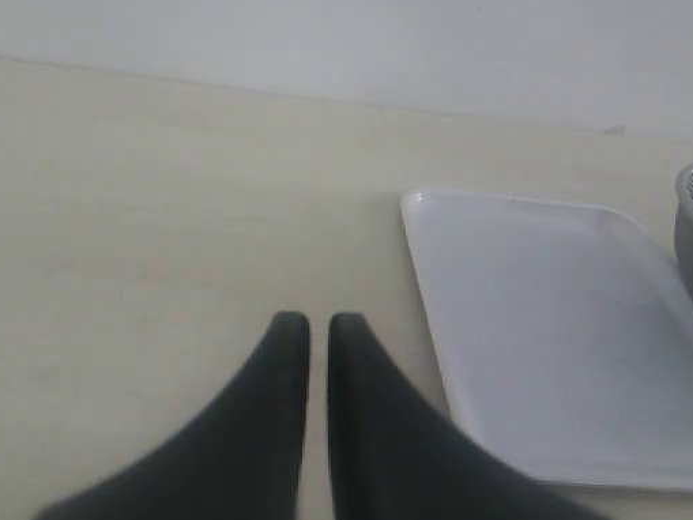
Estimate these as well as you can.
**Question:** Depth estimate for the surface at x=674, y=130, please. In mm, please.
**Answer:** 747 mm

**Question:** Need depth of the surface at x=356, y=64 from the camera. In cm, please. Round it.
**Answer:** 67 cm

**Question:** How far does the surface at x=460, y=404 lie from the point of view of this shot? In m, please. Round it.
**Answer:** 0.38 m

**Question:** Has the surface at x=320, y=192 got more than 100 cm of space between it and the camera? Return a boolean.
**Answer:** False

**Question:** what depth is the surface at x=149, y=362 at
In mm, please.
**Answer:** 369 mm

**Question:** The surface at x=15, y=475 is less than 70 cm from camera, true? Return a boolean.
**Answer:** True

